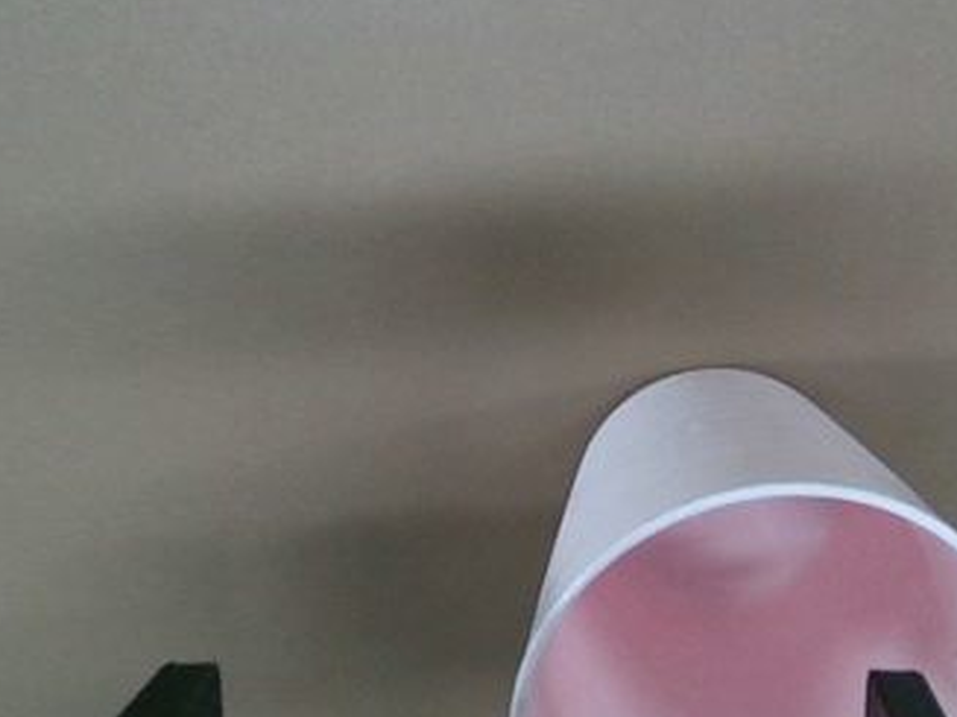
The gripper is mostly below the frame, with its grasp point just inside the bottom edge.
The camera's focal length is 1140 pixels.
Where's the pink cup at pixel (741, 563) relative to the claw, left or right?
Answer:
Right, no doubt.
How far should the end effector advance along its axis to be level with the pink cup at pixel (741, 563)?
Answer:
Approximately 7.5 centimetres.
